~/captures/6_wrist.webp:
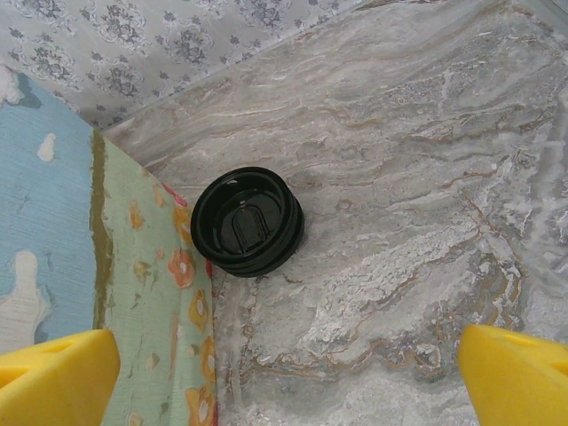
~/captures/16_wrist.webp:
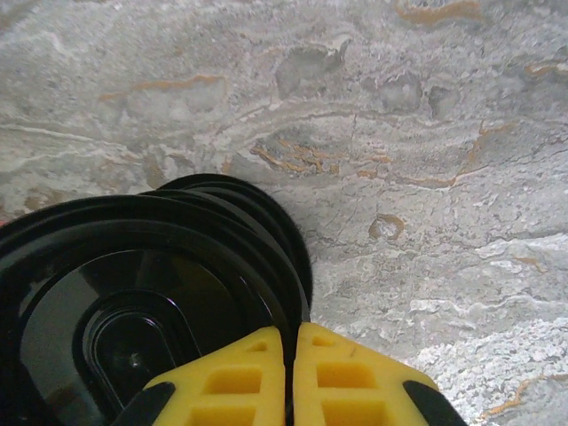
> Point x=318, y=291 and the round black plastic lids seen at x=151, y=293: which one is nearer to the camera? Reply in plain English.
Should be the round black plastic lids seen at x=151, y=293.
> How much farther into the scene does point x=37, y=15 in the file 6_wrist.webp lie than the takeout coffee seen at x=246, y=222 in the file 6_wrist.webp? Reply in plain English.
4.4 in farther.
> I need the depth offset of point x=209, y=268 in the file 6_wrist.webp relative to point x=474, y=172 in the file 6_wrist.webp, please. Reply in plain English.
by 1.8 in
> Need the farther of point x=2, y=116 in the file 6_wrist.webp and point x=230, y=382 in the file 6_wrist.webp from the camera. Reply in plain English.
Point x=230, y=382 in the file 6_wrist.webp.
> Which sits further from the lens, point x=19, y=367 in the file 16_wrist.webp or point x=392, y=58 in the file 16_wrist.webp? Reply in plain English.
I'd go with point x=392, y=58 in the file 16_wrist.webp.
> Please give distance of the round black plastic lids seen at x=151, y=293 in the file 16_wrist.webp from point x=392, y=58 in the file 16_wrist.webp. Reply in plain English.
That's roughly 5.2 in.
